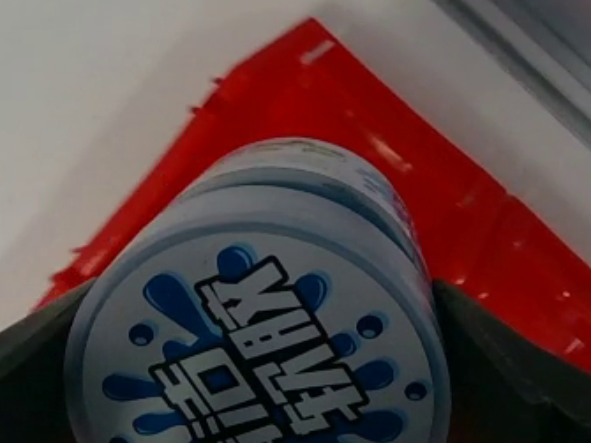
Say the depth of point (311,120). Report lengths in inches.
Roughly 11.7 inches.
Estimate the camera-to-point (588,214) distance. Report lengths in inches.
Roughly 13.4 inches.
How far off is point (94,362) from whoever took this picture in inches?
Roughly 4.4 inches.
